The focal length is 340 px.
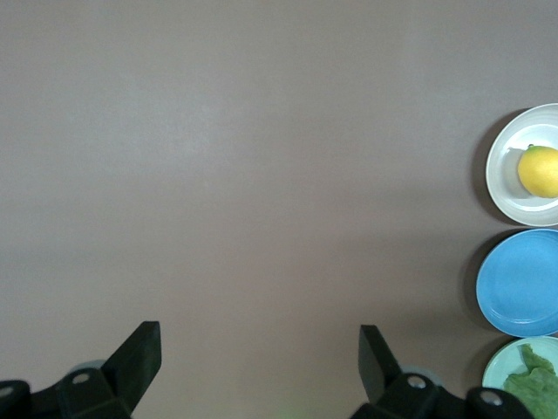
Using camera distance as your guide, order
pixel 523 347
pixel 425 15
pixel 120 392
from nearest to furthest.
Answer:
pixel 120 392 → pixel 425 15 → pixel 523 347

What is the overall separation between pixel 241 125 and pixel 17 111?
1.269 feet

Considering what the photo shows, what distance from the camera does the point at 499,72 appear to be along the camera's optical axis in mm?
548

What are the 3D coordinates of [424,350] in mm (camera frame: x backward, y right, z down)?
(-630, 267, 257)

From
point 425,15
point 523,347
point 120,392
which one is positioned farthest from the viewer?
point 523,347

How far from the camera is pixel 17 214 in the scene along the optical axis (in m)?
0.60

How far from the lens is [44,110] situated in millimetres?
573

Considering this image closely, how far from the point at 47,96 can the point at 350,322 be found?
0.66m

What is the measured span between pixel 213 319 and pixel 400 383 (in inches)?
22.34

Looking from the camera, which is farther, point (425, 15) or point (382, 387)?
point (425, 15)

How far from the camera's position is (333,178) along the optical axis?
582 millimetres

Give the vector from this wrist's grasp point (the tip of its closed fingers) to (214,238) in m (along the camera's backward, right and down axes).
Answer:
(-0.440, -0.109, -0.017)

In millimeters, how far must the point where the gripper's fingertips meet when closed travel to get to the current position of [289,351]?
512

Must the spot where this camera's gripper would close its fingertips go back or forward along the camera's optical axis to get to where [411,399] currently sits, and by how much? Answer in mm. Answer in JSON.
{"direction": "back", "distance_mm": 68}

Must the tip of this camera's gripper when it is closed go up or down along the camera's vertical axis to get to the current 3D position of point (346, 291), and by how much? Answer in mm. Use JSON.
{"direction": "down", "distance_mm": 81}

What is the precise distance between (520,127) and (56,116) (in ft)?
2.58

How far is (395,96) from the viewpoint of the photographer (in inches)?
21.95

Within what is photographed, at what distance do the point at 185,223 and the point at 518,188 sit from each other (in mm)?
583

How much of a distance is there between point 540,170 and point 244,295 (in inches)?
21.21

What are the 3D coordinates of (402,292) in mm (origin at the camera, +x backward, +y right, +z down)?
(-613, 219, 145)

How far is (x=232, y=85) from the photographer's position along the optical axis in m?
0.56

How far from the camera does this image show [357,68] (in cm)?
55.1

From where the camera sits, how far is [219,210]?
0.59m

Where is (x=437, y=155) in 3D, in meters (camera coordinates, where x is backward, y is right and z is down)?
(-0.572, 0.264, -0.098)

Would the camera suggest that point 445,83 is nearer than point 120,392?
No

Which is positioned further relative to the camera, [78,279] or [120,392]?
[78,279]

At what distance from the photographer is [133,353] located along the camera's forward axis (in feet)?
0.40
